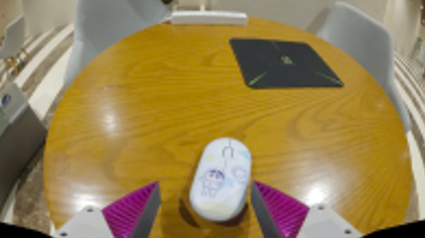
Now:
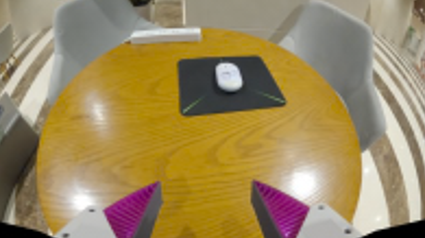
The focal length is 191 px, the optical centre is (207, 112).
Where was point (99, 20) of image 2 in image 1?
[124, 10]
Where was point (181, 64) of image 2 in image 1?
[234, 42]
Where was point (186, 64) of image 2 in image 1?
[239, 42]
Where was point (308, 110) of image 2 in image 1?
[362, 93]
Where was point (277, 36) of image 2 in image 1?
hidden
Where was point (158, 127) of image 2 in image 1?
[221, 98]
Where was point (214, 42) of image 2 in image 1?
[260, 28]
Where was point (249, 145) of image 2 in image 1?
[324, 120]
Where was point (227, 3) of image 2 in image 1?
[258, 1]
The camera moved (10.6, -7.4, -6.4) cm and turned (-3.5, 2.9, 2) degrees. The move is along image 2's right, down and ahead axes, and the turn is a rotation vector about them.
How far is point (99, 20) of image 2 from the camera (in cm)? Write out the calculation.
In image 1: (124, 10)
Lens distortion: too large to triangulate
Estimated depth ≈ 92.7 cm
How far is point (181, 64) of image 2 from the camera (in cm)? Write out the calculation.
In image 1: (234, 42)
Lens distortion: small
Without the rotation = (234, 42) rotated by (3.5, -2.9, -2) degrees = (222, 28)
Parallax in x = 222 - 181 = 41 px
Pixels from centre = 222 - 207 = 15 px
Depth = (focal length × move right - pixels from centre × move ahead) / parallax = (191 × 10.6 - 15 × (-6.4)) / 41 = (2024.6 - (-96)) / 41 = 2120.6 / 41 = 51.7 cm
